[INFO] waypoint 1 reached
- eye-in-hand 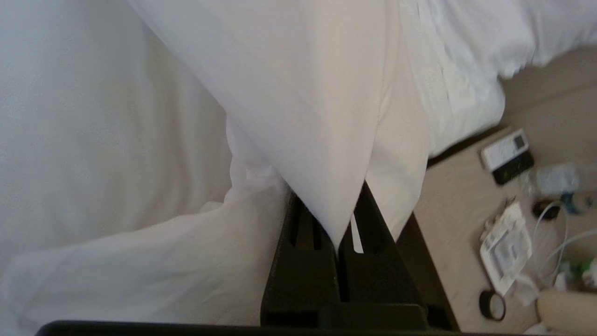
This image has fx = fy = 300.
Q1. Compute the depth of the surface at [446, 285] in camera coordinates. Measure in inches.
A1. 22.1

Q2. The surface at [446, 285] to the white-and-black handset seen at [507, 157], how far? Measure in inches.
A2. 14.8

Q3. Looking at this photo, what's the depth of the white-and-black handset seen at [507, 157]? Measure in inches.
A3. 28.7

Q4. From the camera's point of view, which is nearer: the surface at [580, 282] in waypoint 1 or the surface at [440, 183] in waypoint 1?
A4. surface at [440, 183] in waypoint 1

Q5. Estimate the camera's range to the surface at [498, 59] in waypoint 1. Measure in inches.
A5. 23.5

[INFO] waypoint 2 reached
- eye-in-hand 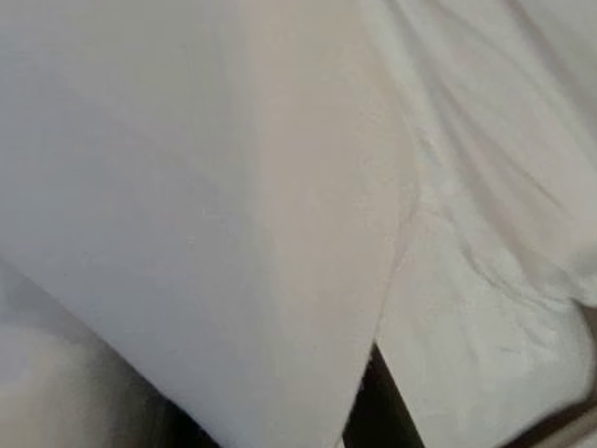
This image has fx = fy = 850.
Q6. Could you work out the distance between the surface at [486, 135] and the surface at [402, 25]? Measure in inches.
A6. 5.2

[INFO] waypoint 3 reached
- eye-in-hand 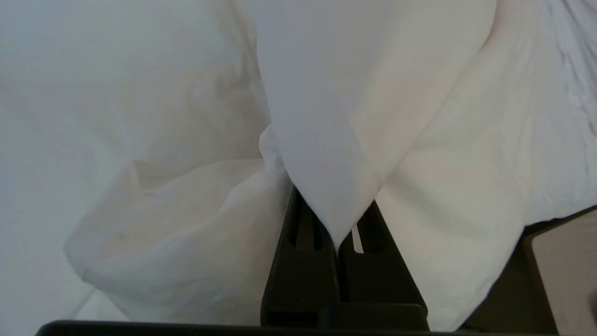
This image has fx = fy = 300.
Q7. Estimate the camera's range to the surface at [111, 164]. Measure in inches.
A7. 11.5

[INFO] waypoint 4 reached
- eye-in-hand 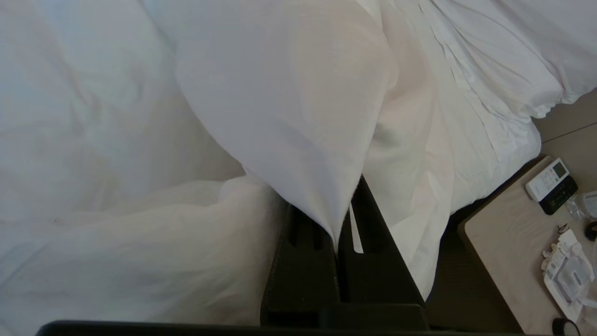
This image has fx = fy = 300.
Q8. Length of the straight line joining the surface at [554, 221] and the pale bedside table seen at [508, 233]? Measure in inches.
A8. 7.2

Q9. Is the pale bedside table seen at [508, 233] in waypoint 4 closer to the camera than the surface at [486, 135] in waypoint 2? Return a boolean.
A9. true

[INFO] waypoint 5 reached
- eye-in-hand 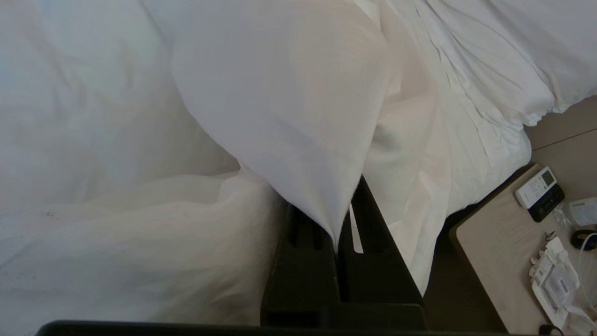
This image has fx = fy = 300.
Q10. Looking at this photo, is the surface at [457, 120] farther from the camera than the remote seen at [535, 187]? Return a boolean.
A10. false

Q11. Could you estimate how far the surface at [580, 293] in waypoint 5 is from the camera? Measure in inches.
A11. 28.2

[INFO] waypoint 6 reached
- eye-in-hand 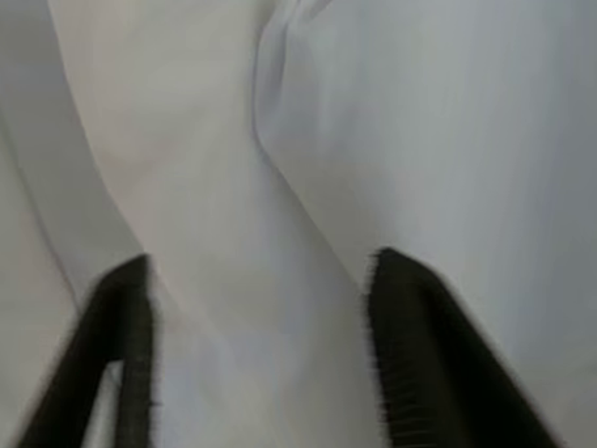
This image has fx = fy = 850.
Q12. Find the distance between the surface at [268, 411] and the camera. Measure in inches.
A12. 7.6

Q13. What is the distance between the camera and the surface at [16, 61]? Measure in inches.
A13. 5.9

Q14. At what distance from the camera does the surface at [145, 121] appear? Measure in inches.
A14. 6.8

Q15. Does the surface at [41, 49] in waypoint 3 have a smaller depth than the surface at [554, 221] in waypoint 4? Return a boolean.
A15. true

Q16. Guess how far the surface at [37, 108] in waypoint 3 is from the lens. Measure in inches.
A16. 10.8

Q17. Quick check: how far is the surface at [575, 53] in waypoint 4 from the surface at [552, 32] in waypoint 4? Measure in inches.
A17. 2.6

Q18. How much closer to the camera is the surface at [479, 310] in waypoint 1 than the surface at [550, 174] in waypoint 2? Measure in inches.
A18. 10.2

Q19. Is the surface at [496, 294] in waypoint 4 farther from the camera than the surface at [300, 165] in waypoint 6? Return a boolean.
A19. true

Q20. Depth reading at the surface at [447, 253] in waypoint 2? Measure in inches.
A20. 32.1

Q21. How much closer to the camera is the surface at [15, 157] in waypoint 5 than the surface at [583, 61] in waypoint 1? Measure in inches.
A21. 15.9

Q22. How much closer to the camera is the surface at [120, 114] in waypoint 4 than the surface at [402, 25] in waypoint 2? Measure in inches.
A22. 20.6

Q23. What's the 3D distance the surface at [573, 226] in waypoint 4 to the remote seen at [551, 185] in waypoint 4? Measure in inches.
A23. 4.5

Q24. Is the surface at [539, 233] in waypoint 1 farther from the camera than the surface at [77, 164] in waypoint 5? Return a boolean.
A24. true

